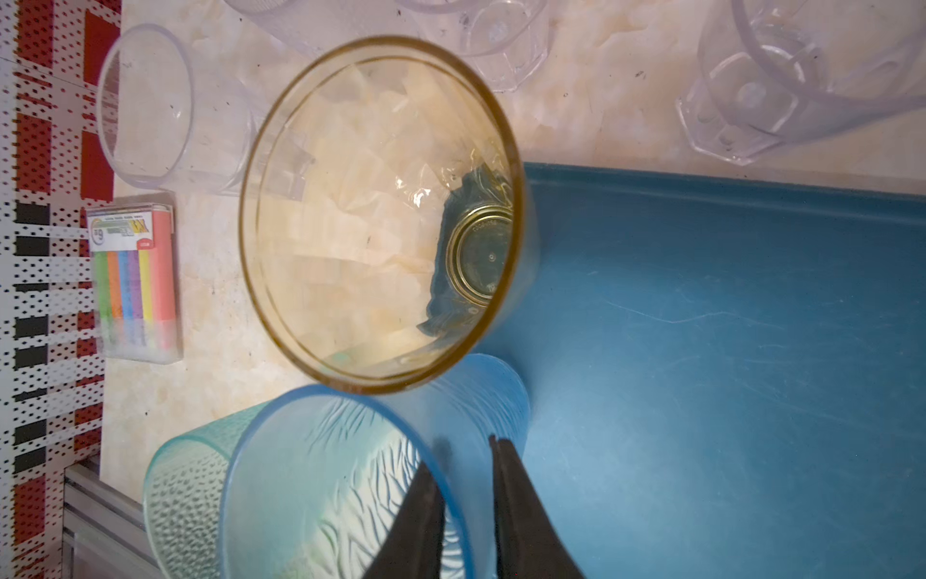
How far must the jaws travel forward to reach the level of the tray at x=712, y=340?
8.7 cm
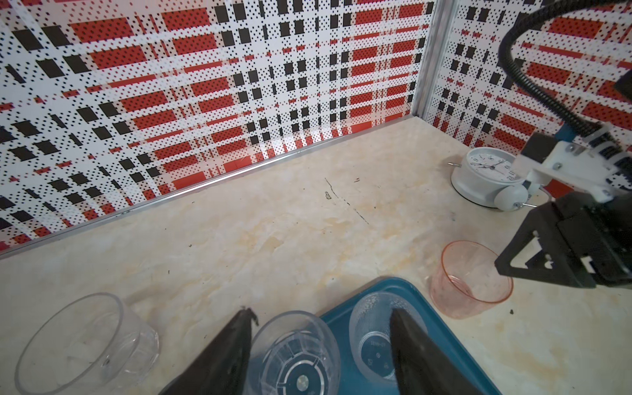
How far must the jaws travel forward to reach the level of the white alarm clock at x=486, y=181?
30.1 cm
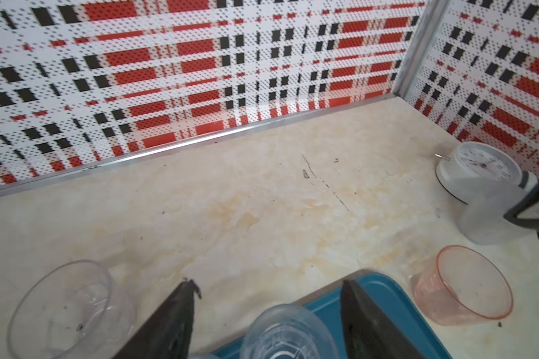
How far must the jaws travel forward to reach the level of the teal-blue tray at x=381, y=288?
15.0 cm
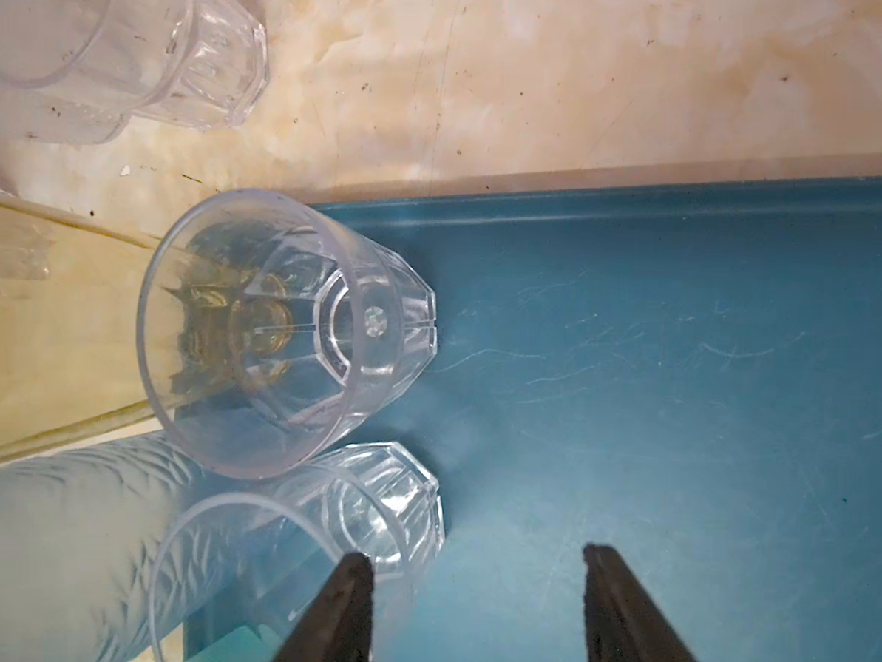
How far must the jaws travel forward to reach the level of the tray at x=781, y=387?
10.2 cm
